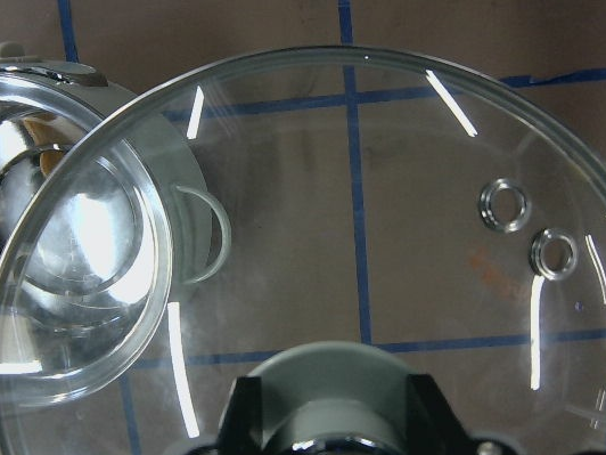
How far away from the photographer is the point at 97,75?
0.390 meters

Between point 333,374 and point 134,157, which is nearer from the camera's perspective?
point 333,374

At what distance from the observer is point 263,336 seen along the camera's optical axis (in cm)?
50.3

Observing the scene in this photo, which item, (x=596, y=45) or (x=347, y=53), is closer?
(x=347, y=53)

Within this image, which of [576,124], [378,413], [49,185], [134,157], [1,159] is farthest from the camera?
[576,124]

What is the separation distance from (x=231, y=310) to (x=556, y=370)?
27.9cm

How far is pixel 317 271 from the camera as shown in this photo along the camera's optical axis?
1.622 feet

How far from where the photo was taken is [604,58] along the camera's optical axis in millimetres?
441

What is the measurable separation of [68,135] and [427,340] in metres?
0.352

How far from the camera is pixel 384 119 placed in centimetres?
43.0

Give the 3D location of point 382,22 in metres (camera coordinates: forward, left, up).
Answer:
(0.442, -0.067, 0.174)

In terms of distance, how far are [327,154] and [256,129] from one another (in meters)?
0.064

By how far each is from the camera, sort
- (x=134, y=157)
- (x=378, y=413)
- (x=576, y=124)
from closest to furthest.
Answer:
(x=378, y=413) < (x=134, y=157) < (x=576, y=124)

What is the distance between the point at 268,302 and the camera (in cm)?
49.8

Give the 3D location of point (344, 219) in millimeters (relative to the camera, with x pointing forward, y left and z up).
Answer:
(469, -37, 7)

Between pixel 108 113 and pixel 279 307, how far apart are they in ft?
0.789

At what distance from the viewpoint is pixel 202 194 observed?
1.246 ft

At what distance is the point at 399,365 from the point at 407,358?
13.69 inches

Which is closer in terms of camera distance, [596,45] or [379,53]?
[379,53]

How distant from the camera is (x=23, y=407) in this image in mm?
196

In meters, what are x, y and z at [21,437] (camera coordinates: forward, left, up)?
(0.193, 0.103, -0.077)

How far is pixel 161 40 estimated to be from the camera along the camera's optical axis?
0.451 metres

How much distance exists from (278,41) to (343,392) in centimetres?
36.7
